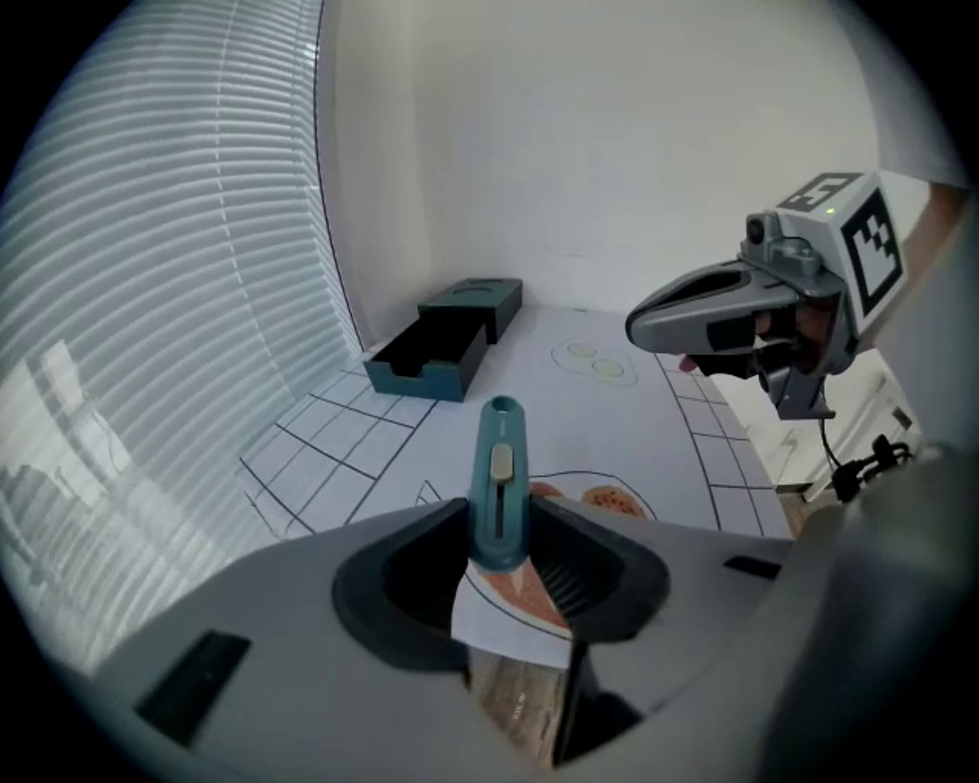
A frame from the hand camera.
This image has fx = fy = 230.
the teal plastic utility knife measured width	27 mm
measured depth of the teal plastic utility knife	106 mm
